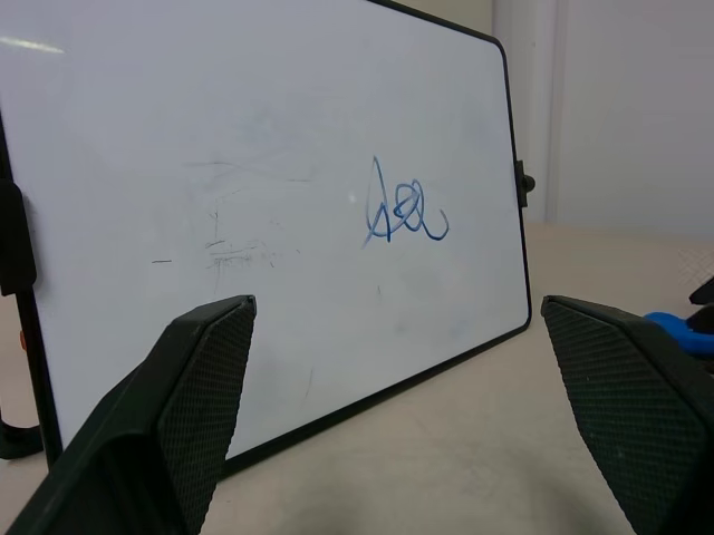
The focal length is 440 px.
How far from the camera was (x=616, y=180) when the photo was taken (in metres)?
0.827

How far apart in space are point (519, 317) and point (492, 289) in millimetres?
37

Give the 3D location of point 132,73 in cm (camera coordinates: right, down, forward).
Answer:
(-7.3, -6.4, 14.0)

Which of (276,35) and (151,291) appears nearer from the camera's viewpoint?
(151,291)

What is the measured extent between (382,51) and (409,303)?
12.3 centimetres

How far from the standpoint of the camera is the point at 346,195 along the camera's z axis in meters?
0.195

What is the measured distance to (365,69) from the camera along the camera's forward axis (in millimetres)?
202

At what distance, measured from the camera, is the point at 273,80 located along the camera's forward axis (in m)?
0.173

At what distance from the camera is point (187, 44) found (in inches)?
5.97

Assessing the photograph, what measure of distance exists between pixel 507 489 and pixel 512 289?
15.1cm

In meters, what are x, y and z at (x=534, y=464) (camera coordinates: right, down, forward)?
(0.069, 0.075, 0.168)

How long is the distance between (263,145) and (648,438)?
0.150 meters

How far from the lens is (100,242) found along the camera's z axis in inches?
5.32

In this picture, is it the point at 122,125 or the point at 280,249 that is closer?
the point at 122,125

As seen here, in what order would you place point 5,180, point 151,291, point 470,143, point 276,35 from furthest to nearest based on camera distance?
point 470,143
point 276,35
point 151,291
point 5,180

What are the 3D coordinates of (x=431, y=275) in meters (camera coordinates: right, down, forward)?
(0.039, 0.003, 0.232)

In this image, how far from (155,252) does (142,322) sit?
23mm

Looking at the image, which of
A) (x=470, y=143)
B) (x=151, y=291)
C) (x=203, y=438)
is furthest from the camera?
(x=470, y=143)

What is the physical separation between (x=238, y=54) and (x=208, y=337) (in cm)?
13.0

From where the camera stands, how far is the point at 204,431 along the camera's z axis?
73mm

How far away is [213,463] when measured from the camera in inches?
3.11

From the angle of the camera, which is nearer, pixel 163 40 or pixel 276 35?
pixel 163 40

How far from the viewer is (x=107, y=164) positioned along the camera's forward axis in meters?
0.136
